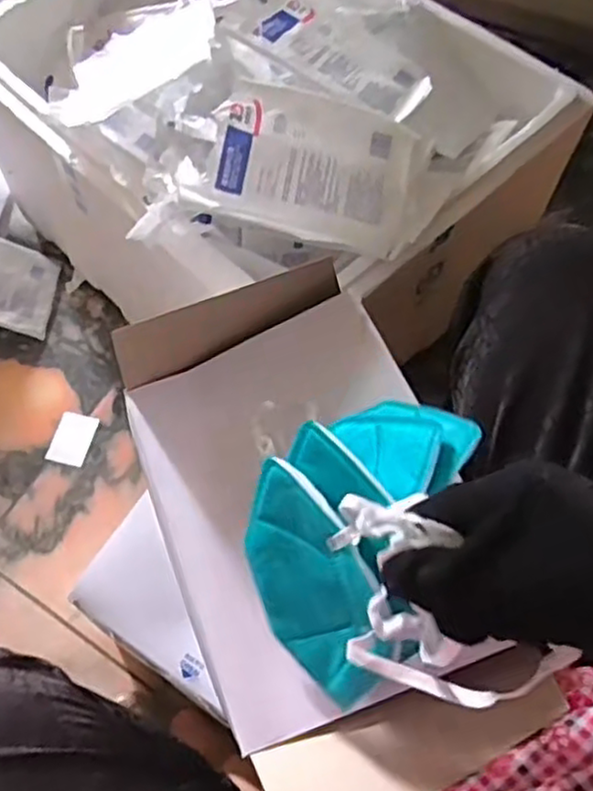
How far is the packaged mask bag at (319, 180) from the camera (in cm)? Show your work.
Endpoints: (213, 114), (414, 176)
True span ≈ 17.9 cm
Span in pixels = √((414 − 213)² + (176 − 114)²) = 210 px
Focal length ≈ 700 px
Distance = focal length × true span ÷ span in pixels = 700 × 17.9 ÷ 210 = 59.7 cm
